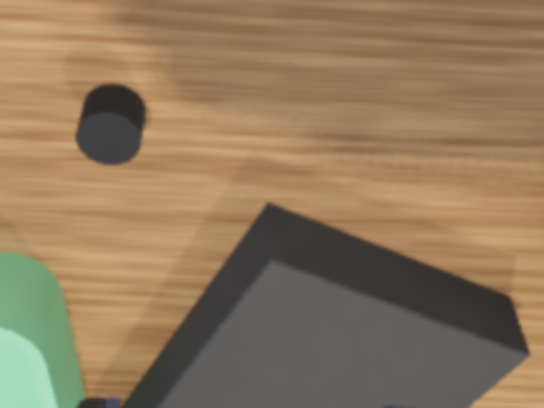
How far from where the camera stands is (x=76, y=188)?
0.298 meters

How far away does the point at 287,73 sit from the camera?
26.8 centimetres

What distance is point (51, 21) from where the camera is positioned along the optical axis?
252 millimetres

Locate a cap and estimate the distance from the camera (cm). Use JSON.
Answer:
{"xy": [111, 123], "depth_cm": 25.8}

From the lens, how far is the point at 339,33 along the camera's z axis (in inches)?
10.21

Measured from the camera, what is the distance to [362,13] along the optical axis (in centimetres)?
25.5

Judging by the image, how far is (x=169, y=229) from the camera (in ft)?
1.026

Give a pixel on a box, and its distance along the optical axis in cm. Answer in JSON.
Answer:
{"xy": [309, 371], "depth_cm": 32.3}

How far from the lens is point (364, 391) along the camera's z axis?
0.332 m
